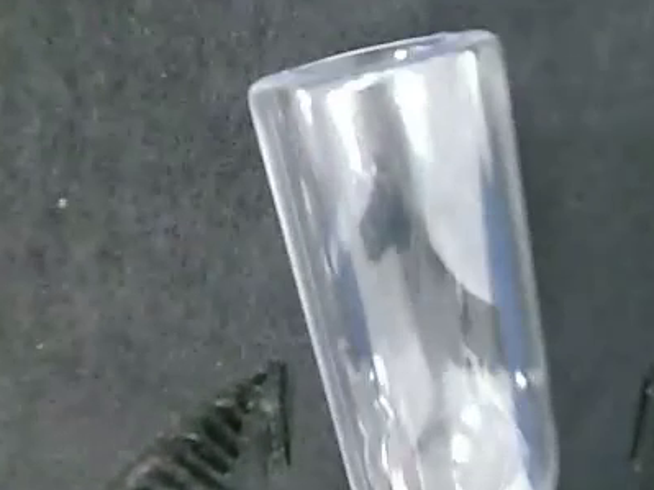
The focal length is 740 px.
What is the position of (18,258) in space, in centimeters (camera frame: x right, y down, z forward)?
(-6.1, 0.3, 15.2)

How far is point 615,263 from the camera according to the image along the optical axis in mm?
156

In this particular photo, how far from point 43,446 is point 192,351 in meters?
0.039

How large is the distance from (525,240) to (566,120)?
25 mm

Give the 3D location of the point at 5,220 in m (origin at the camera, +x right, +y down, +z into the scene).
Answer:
(-0.062, -0.005, 0.150)

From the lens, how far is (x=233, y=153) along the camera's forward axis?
0.486ft

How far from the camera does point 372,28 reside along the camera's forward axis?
5.62 inches

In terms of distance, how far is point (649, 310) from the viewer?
6.28 inches

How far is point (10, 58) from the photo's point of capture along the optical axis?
14.2cm

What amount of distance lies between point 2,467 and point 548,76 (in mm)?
141

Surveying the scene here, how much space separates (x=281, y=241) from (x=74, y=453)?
66 millimetres

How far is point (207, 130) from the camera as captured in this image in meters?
0.147

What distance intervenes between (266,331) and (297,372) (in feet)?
0.038

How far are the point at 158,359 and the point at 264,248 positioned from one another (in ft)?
0.109

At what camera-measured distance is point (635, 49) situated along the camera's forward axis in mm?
145

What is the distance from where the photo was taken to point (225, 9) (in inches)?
5.56

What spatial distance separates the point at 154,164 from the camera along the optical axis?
0.148 m

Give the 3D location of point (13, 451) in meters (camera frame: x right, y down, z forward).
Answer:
(-0.067, 0.045, 0.163)
